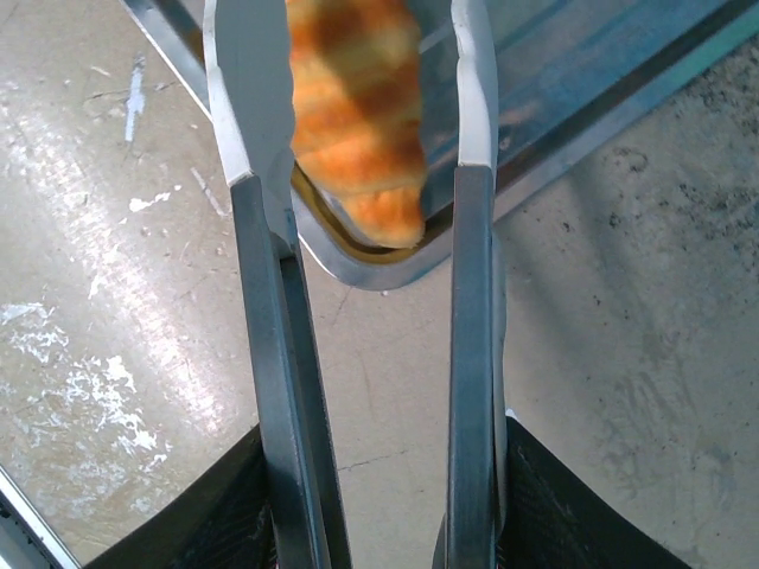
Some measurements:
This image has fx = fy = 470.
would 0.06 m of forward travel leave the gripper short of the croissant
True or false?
true
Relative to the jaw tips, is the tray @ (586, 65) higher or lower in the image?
higher
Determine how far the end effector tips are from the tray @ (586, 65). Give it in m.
0.21 m
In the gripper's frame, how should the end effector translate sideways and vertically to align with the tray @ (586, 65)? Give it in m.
0.10 m right; 0.06 m up
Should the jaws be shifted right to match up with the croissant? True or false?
false
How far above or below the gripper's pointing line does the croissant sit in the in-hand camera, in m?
0.07 m up
